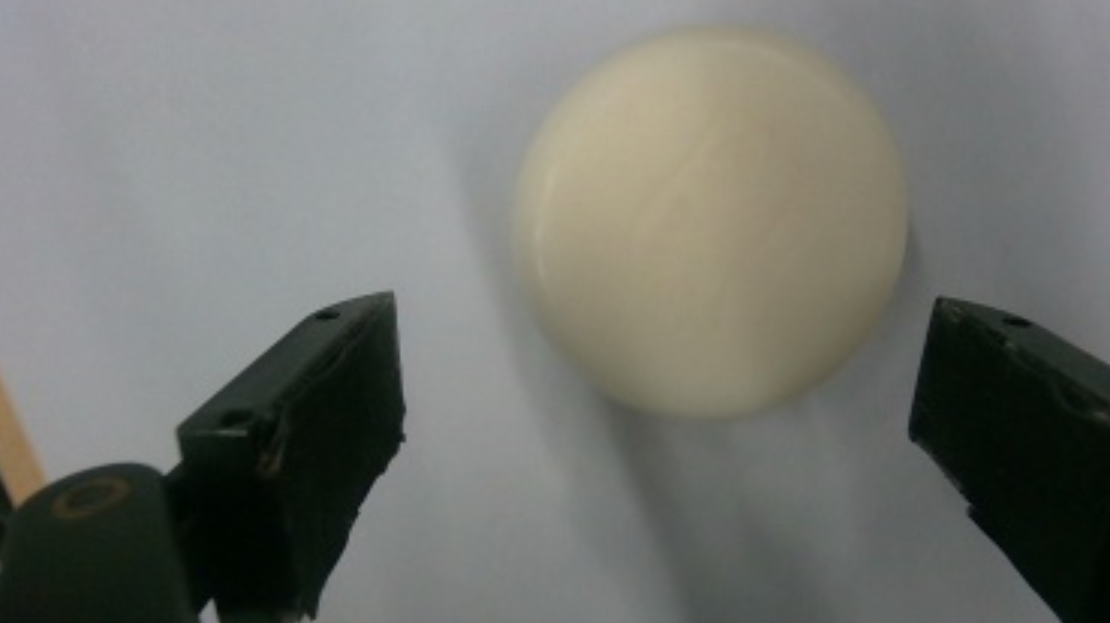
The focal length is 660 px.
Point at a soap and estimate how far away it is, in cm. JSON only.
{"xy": [708, 218], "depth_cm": 10.3}
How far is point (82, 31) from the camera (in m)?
0.142
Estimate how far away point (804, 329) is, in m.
0.104
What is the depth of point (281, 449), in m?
0.064
